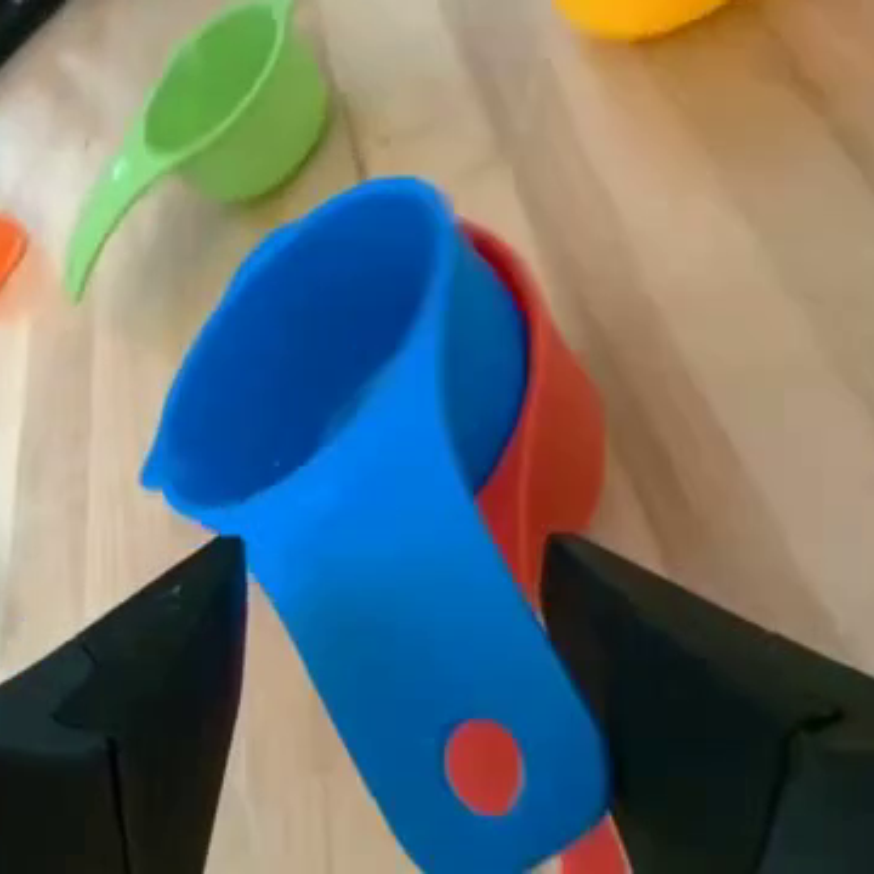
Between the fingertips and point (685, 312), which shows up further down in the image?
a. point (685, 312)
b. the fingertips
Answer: b
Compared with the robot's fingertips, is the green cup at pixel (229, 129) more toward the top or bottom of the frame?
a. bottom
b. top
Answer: b
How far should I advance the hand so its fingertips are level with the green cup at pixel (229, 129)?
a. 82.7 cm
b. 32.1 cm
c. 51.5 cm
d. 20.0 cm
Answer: d
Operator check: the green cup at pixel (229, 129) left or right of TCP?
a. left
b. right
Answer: a
